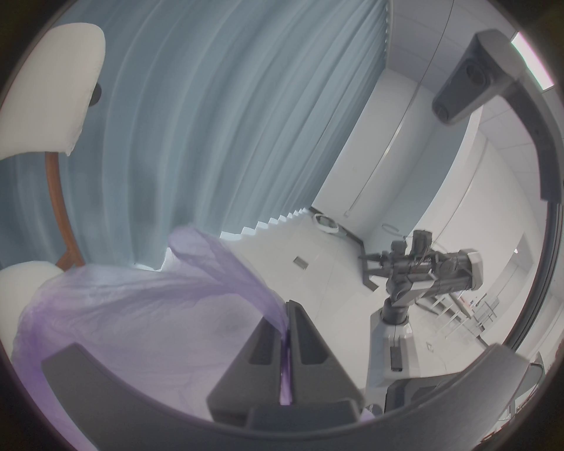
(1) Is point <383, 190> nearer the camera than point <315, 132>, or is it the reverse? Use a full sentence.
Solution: Between point <383, 190> and point <315, 132>, the one that comes first in depth is point <315, 132>.
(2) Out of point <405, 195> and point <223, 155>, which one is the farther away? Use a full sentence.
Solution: For point <405, 195> versus point <223, 155>, the deeper object is point <405, 195>.
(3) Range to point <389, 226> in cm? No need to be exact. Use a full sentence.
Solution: Point <389, 226> appears at a camera distance of 156 centimeters.
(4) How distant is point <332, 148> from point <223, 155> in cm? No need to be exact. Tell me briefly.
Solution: Straight-line distance, point <223, 155> to point <332, 148>: 139 centimeters.
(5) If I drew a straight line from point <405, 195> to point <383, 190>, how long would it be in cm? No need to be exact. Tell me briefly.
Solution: Straight-line distance, point <405, 195> to point <383, 190>: 41 centimeters.
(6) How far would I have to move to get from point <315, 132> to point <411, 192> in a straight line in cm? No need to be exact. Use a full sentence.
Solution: From point <315, 132> to point <411, 192> it is 134 centimeters.
